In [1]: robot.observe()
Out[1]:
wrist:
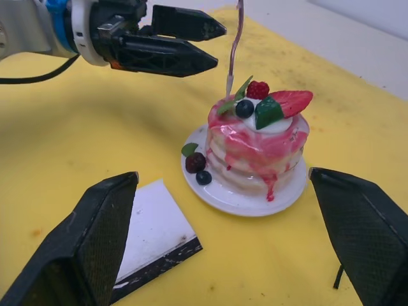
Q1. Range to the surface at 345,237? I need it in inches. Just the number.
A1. 3.1

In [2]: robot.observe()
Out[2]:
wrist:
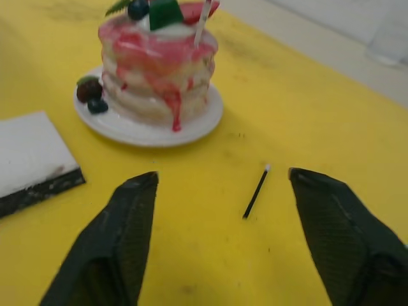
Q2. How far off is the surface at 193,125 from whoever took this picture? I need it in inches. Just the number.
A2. 7.6

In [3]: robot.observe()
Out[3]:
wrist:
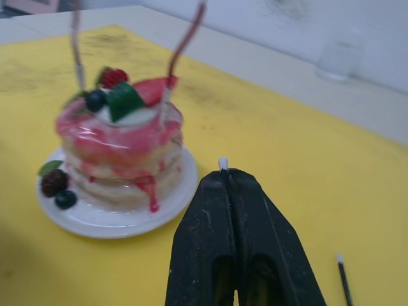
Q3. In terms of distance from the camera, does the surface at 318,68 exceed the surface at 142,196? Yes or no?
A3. yes

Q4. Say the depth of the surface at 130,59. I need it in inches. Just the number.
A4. 16.0

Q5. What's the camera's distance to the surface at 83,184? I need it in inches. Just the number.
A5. 6.5

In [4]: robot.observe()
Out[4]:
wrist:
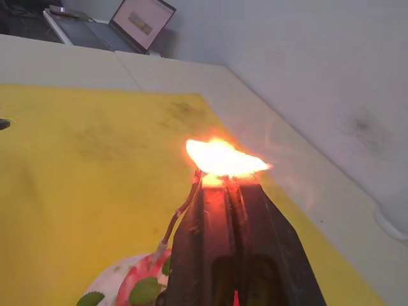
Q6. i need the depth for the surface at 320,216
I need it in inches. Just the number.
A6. 15.8

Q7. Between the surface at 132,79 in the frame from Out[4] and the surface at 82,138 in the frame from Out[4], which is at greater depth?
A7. surface at 132,79 in the frame from Out[4]

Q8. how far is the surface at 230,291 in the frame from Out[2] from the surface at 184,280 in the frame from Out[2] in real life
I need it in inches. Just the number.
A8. 0.9

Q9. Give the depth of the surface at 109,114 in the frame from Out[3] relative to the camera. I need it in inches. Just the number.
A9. 5.9

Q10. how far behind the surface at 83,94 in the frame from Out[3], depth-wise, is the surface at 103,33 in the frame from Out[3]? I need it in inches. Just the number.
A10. 12.9

